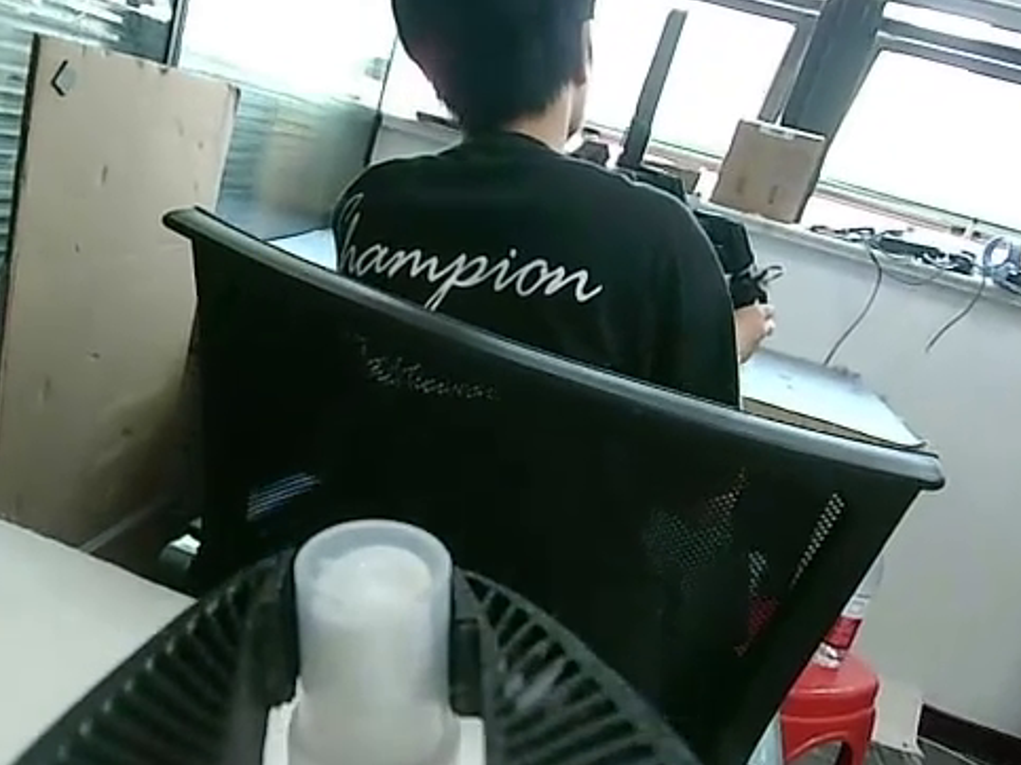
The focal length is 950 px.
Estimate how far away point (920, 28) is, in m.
1.953
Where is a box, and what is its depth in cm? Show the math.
Location: (770, 165)
Endpoints: (728, 155), (812, 185)
Size in the image = √((812 - 728)² + (185 - 155)²) = 89 px
True size ≈ 17.9 cm
Distance from the camera = focal length · true size / size in the image = 950 · 17.9 / 89 = 191.1 cm
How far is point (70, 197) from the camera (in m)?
1.392
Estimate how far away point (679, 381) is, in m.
0.781
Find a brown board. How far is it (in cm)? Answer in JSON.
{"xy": [123, 134], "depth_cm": 143.8}
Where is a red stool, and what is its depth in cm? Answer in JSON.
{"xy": [831, 704], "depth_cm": 152.3}
